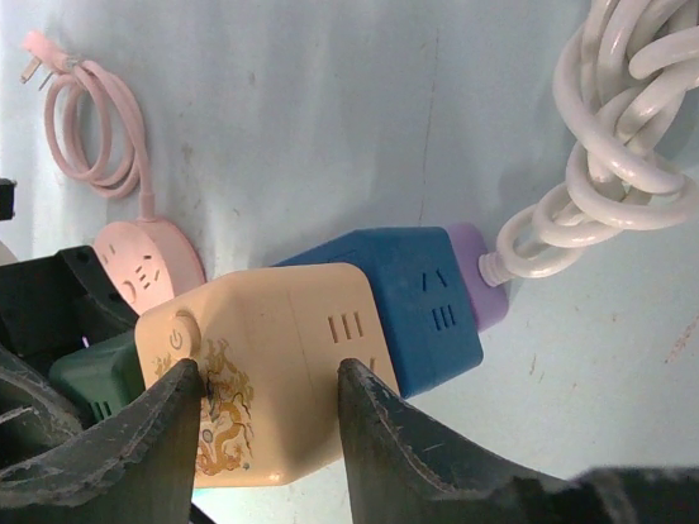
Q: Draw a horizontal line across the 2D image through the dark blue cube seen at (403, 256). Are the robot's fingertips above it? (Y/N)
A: N.
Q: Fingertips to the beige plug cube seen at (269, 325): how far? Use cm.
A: Approx. 1.5 centimetres.
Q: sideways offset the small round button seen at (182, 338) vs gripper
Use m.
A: 0.024 metres to the left.
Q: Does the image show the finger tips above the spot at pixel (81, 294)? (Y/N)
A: N.
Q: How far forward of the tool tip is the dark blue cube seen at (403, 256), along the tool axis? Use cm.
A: Approx. 5.5 centimetres.
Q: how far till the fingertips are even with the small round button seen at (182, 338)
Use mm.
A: Approx. 8 millimetres.
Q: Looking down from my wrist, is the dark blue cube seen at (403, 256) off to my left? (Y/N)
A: N.
